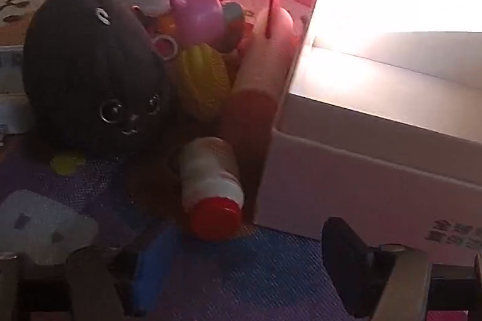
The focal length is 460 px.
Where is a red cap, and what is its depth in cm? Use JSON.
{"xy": [215, 217], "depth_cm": 18.2}
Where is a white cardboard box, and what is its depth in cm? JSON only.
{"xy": [450, 144], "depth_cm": 15.8}
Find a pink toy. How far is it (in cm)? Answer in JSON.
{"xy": [198, 14], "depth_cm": 29.2}
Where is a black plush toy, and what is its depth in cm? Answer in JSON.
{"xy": [99, 89], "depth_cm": 19.2}
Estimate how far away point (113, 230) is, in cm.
18.8
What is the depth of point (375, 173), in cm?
17.0
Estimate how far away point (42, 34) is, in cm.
20.3
